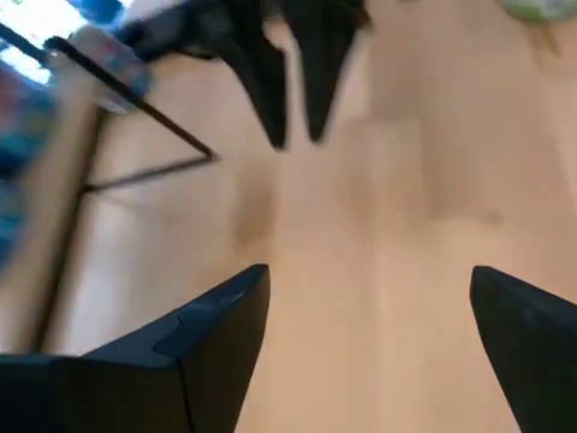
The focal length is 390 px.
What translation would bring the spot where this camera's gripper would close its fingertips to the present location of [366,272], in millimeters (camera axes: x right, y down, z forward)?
(38, 23, 189)

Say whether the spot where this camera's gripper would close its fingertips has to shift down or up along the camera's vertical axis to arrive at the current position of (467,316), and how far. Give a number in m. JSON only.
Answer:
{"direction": "down", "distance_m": 0.047}

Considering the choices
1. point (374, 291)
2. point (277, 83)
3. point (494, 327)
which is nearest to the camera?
point (494, 327)

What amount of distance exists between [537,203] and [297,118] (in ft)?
0.763

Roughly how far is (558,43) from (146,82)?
0.475 meters

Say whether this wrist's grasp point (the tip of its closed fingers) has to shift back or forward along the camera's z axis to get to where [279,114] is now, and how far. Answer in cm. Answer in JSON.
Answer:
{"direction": "forward", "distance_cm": 13.2}

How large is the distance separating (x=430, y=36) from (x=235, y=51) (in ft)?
0.710

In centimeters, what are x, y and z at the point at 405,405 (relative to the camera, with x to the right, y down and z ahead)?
(7.7, 12.5, 24.7)

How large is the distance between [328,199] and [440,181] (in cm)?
9.6

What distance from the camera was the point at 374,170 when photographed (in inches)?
12.90

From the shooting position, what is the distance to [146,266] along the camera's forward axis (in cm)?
42.0

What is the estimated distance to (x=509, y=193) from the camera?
0.265m

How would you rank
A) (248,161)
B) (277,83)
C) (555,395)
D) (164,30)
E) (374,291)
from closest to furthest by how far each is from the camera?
(555,395) < (277,83) < (374,291) < (248,161) < (164,30)

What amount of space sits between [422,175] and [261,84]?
5.88 inches

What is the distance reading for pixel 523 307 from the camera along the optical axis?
0.080 m

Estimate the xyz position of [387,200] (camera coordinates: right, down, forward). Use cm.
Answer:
(8.1, -1.3, 31.1)

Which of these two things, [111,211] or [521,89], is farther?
[111,211]

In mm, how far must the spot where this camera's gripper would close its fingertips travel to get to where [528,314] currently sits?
42

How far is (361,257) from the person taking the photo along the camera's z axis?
303 millimetres

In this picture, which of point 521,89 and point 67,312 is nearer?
point 521,89

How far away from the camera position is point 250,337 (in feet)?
0.295

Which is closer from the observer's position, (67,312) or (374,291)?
(374,291)

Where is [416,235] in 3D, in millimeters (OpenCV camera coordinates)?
(98, 14, 288)

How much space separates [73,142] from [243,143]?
0.883ft

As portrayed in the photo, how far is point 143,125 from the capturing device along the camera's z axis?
0.522 m

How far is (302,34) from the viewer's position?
206 mm

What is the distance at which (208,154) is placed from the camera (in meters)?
0.430
